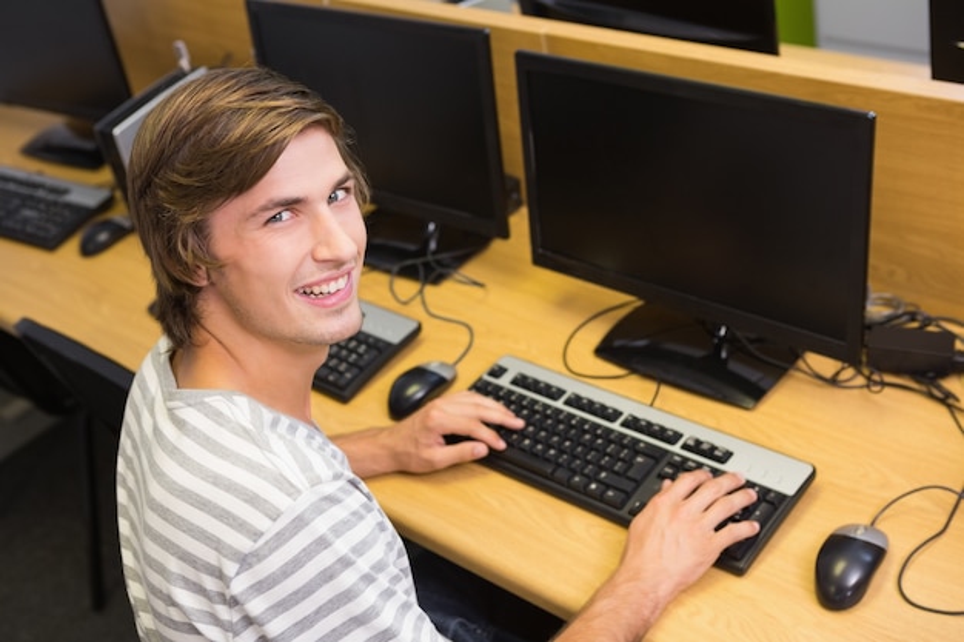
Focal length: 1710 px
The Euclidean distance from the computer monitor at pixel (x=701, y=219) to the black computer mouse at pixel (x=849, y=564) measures 1.6 feet.
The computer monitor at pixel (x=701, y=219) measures 1.7 feet across.
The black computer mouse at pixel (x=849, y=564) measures 0.2 feet across.
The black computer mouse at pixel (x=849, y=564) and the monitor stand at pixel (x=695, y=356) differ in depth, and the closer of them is the black computer mouse.
